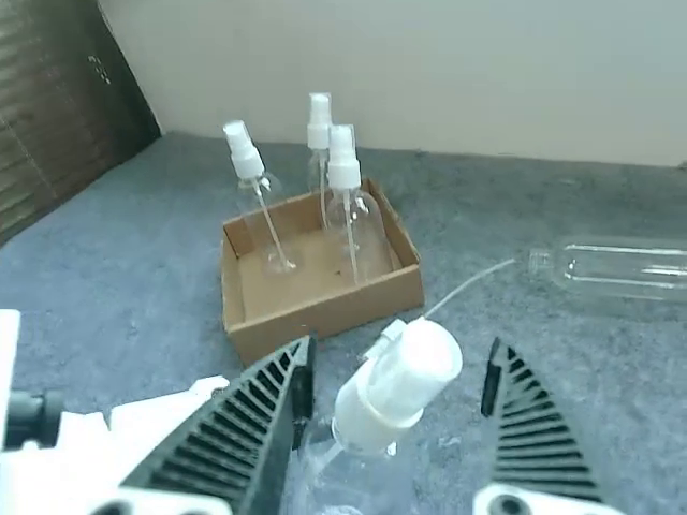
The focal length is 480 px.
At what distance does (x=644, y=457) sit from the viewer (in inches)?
10.48

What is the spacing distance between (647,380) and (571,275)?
0.101m

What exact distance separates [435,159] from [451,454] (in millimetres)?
350

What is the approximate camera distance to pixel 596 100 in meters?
0.446

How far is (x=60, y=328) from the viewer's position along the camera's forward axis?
474 millimetres

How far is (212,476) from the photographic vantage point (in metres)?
0.079

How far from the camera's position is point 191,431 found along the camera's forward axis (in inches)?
3.40

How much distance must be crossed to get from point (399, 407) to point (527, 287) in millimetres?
282

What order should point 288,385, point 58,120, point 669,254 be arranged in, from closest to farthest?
1. point 288,385
2. point 669,254
3. point 58,120

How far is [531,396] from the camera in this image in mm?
101

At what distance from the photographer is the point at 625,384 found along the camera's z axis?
0.301 m

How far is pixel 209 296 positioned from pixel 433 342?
375 mm

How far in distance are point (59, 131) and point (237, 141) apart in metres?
0.457

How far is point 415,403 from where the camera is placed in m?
0.125

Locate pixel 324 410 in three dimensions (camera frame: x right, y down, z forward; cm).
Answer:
(-2.1, 10.6, 33.8)

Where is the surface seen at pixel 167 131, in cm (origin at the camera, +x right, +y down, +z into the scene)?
(-30.2, -20.5, 78.2)

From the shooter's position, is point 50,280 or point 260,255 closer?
point 260,255

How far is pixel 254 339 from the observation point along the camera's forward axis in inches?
14.37

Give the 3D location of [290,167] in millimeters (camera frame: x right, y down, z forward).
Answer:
(-83, -116, 620)

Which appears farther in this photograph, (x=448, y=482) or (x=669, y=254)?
(x=669, y=254)

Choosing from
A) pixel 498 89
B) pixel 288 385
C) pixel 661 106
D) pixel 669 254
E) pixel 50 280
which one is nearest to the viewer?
pixel 288 385

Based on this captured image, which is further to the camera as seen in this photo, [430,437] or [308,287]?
[308,287]

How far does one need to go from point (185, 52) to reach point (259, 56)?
0.124 metres
